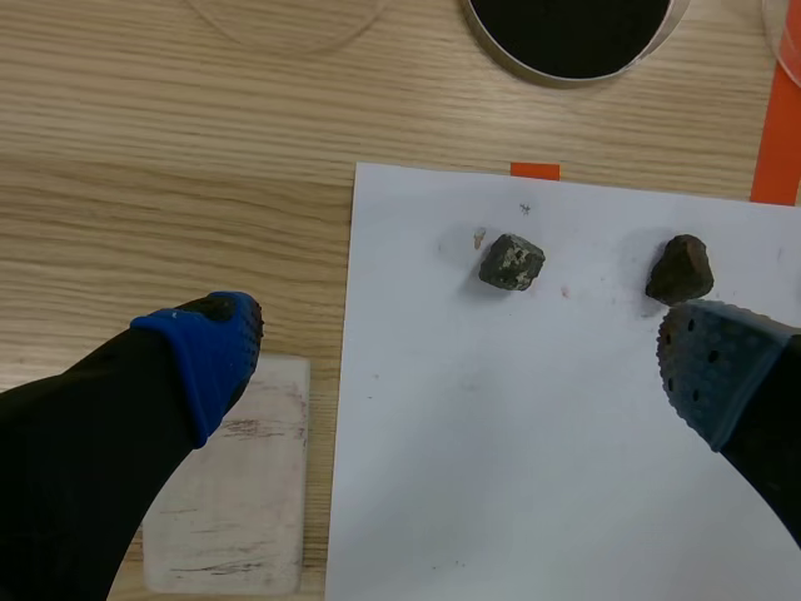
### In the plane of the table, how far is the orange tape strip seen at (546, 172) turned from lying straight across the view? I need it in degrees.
1

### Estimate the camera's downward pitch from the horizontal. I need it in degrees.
81

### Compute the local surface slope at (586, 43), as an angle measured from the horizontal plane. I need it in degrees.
6

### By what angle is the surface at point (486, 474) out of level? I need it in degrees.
1

